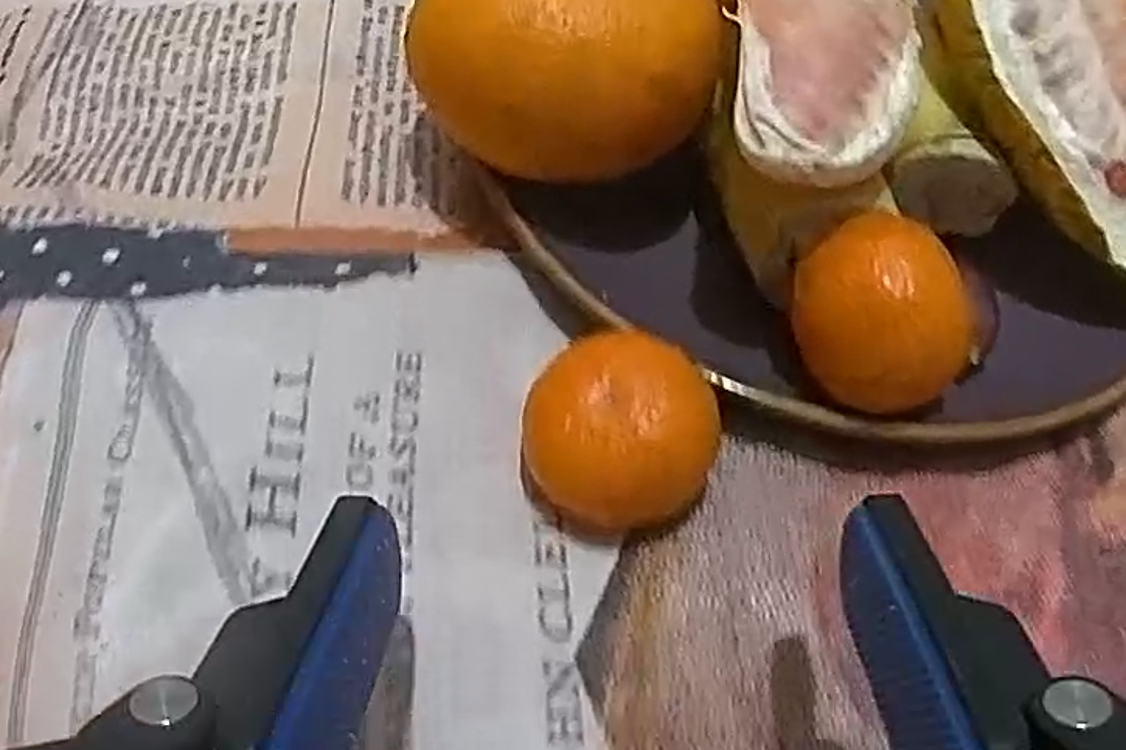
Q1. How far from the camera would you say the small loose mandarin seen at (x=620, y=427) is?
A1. 15.3 cm

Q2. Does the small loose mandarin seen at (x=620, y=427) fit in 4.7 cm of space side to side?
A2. yes

